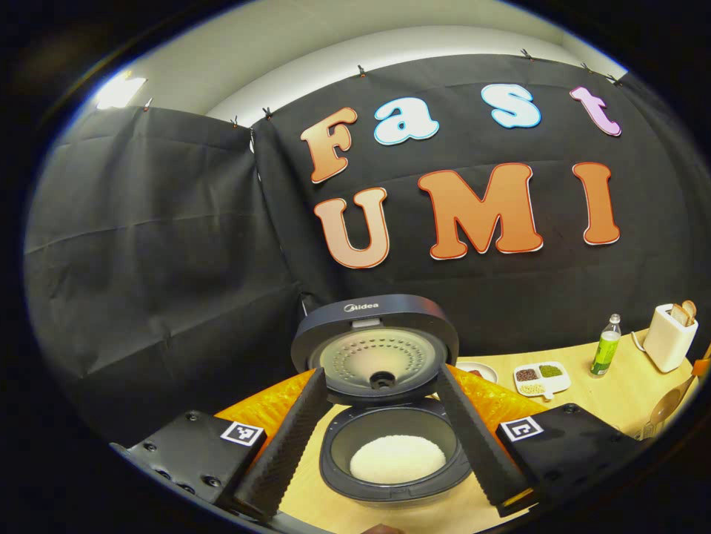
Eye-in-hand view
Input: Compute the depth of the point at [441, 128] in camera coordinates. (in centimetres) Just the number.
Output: 62.4
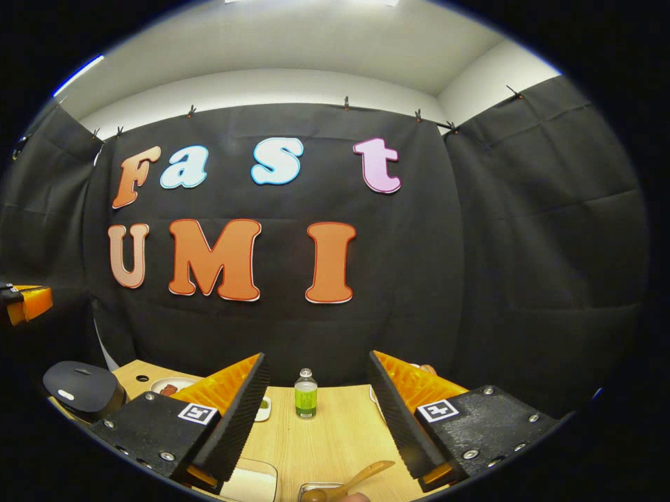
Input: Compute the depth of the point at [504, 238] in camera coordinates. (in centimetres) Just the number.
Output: 66.1
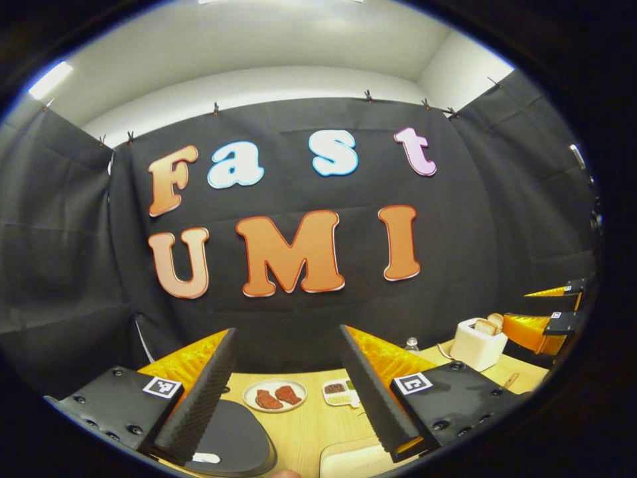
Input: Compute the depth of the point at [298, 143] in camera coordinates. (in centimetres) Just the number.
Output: 77.4
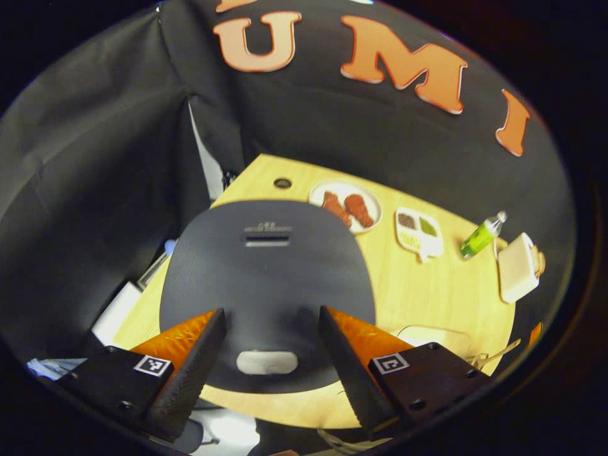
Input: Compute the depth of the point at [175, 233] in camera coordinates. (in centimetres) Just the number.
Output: 106.5
